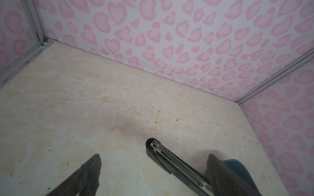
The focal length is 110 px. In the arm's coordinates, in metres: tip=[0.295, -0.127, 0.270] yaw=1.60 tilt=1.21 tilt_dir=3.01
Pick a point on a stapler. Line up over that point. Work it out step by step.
Stapler: pixel (169, 161)
Spot straight below the gripper: (111, 187)
Gap right in the picture ~ 0.073 m
Gap up in the picture ~ 0.024 m
Picture right, in the arm's axes = (cos(yaw), sin(yaw)) = (cos(1.60), sin(1.60)) = (-0.029, 1.000)
Picture up, in the arm's axes = (-sin(yaw), cos(yaw)) = (-1.000, -0.029)
Move = gap right * picture right + gap up * picture up = 0.073 * (-0.029, 1.000) + 0.024 * (-1.000, -0.029) = (-0.026, 0.072) m
Target = tip + move = (0.295, -0.127) + (-0.026, 0.072) = (0.269, -0.055) m
Distance to move = sqrt((-0.026)**2 + 0.072**2) = 0.077 m
Lined up before the move (within 0.02 m)? 0.077 >= 0.02, so no
